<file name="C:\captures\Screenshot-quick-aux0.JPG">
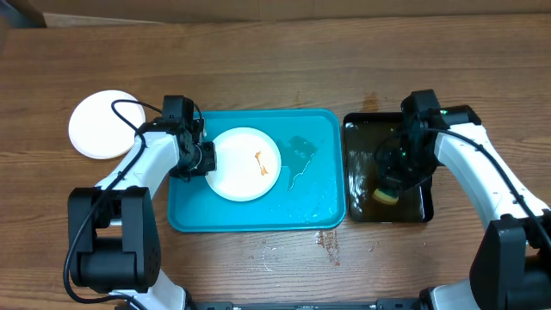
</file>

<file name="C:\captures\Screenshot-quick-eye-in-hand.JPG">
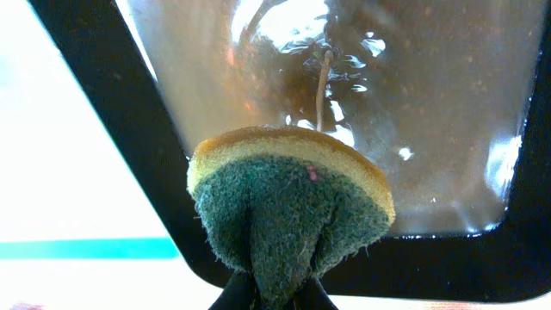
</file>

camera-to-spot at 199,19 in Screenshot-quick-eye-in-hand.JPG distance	13 cm
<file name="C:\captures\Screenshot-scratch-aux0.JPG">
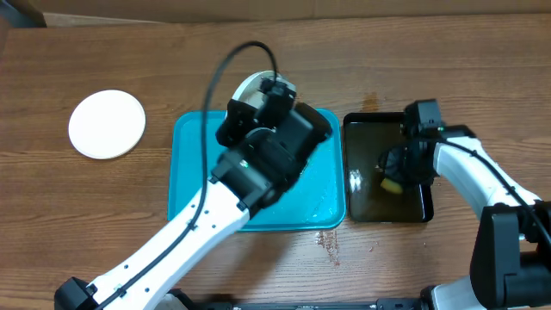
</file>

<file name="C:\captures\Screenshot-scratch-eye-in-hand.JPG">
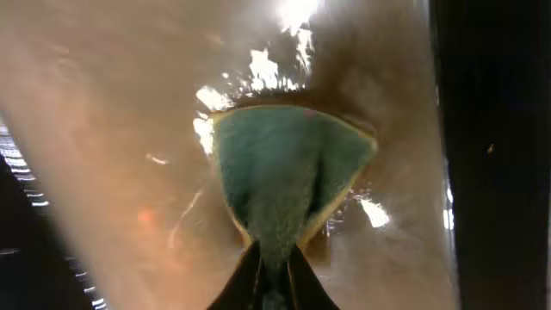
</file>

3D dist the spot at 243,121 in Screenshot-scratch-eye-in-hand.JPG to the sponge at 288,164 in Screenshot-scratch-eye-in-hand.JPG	2 cm
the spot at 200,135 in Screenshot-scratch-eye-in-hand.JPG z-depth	11 cm
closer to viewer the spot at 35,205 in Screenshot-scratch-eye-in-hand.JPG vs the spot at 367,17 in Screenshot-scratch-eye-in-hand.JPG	the spot at 367,17 in Screenshot-scratch-eye-in-hand.JPG
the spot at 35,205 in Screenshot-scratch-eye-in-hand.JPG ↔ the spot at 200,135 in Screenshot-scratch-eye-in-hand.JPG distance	9 cm
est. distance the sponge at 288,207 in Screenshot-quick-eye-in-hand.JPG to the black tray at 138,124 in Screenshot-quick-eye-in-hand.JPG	10 cm
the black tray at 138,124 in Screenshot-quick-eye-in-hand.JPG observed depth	14 cm
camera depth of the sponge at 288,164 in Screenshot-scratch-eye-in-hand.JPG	10 cm
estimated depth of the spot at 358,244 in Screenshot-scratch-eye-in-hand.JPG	12 cm
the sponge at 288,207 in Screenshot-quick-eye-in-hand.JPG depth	7 cm
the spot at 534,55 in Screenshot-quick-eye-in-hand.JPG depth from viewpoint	11 cm
